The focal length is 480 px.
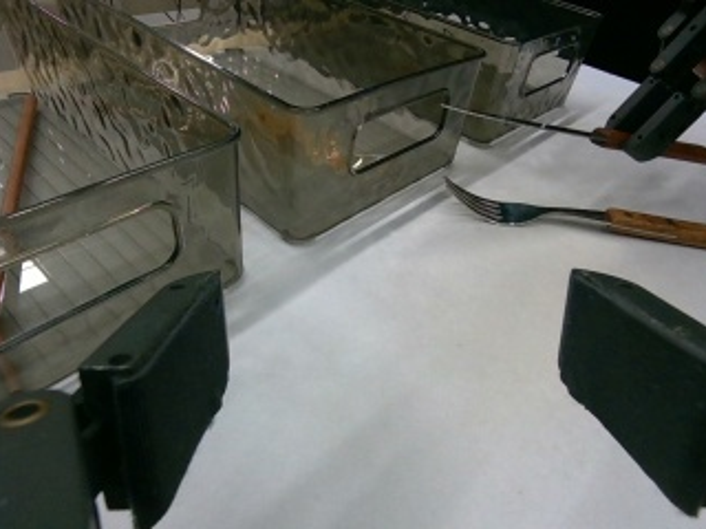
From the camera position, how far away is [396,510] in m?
0.16

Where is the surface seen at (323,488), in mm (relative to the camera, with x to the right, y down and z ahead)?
(-10, 77, 164)

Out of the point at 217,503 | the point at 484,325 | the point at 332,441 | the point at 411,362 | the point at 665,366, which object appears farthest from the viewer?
the point at 484,325

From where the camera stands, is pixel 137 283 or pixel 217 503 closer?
pixel 217 503

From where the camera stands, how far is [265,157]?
0.774 ft

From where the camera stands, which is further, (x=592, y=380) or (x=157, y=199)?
(x=157, y=199)

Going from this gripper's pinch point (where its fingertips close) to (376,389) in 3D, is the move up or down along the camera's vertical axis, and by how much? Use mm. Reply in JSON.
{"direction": "down", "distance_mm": 43}

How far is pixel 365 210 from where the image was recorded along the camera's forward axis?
28.3 cm

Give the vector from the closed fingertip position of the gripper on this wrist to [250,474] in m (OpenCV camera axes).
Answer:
(-0.046, 0.065, 0.051)

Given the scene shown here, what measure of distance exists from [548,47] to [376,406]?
29.8 centimetres

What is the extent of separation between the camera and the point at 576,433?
7.44 inches

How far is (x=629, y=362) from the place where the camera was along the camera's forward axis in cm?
8.1

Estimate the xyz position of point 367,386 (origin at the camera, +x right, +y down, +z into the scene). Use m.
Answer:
(0.006, 0.050, 0.196)

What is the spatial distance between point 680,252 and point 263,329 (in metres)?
0.25

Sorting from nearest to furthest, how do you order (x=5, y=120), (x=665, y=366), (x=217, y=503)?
(x=665, y=366), (x=217, y=503), (x=5, y=120)

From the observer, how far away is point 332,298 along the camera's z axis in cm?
23.0

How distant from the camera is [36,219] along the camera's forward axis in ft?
0.46

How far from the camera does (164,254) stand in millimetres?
194

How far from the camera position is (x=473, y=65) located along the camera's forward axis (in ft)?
0.93

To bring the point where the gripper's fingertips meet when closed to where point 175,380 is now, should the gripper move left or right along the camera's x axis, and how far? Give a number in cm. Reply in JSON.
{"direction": "left", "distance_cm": 3.8}

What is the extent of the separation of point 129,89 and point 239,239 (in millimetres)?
96

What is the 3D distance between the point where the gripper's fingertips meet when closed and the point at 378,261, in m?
0.14

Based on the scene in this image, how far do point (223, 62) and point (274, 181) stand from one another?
0.824 feet

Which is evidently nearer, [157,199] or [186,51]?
[157,199]

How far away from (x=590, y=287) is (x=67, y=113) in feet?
1.10

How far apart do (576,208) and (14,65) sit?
15.42 inches

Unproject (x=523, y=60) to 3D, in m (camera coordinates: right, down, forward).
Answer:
(0.118, -0.141, 0.328)
